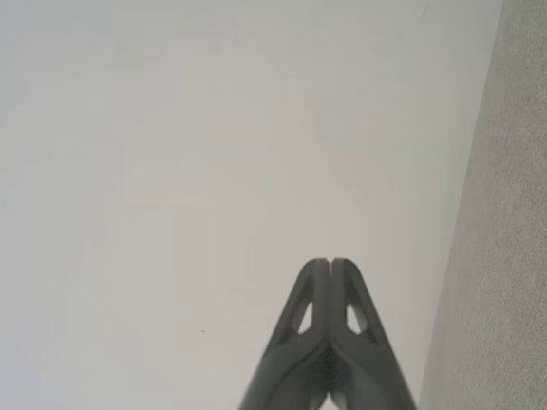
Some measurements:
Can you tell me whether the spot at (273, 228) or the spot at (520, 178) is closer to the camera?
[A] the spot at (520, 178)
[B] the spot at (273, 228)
[A]
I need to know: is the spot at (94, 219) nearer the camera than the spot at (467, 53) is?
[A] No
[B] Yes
[A]
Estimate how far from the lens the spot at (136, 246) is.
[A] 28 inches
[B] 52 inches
[A]
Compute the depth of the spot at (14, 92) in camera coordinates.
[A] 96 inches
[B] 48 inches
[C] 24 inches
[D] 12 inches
[C]
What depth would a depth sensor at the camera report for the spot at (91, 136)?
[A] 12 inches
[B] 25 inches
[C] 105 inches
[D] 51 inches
[B]
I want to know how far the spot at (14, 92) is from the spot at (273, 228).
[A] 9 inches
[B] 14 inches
[B]
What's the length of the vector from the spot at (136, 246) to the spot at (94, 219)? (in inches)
3 inches
